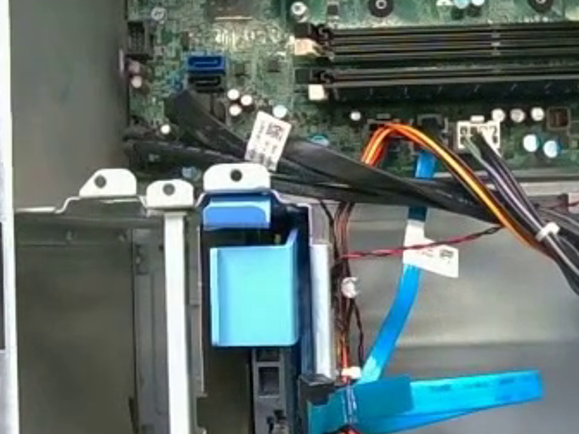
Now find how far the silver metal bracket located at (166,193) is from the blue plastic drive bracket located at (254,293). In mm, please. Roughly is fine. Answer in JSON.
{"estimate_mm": 35}

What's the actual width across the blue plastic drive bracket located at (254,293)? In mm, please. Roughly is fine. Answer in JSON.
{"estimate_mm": 23}

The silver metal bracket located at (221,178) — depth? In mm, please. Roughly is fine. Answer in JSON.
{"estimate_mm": 181}

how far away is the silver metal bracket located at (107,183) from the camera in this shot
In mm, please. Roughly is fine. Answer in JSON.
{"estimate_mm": 181}

